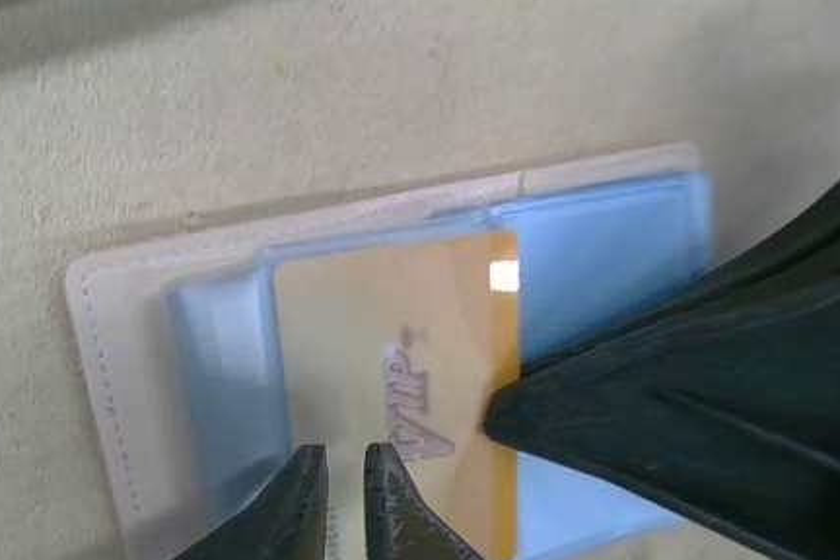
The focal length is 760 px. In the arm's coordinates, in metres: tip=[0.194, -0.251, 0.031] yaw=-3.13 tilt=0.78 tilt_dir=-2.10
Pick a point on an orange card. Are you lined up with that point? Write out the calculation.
Orange card: pixel (407, 347)
Where the gripper would land if lowered vertically: (313, 437)
Error right in the image: about 0.019 m
Error up in the image: about 0.020 m
Image right, in the arm's axes = (cos(yaw), sin(yaw)) = (cos(-3.13), sin(-3.13)) = (-1.000, -0.012)
Image up, in the arm's axes = (-sin(yaw), cos(yaw)) = (0.012, -1.000)
Move = error right * image right + error up * image up = 0.019 * (-1.000, -0.012) + 0.020 * (0.012, -1.000) = (-0.019, -0.020) m
Target = tip + move = (0.194, -0.251) + (-0.019, -0.020) = (0.175, -0.271) m
Length of the move = sqrt((-0.019)^2 + (-0.020)^2) = 0.028 m
Lined up (within 0.02 m)? 0.028 >= 0.02, so no
